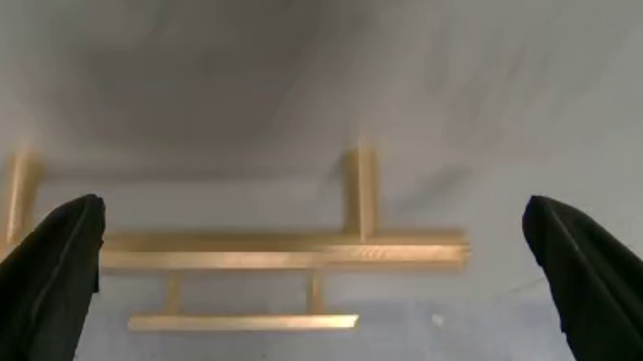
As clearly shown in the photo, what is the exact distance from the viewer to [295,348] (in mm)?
557

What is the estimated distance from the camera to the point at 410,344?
0.570 metres

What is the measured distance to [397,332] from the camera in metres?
0.574

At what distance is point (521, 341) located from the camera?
1.911ft

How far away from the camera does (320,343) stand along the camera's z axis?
0.561 meters

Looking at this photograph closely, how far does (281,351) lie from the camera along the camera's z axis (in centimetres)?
55.4

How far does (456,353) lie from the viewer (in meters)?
0.571

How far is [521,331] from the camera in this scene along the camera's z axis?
58.7 centimetres

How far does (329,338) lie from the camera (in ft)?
1.849

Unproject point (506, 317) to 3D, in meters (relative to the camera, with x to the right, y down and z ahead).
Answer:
(0.192, 0.144, 0.591)
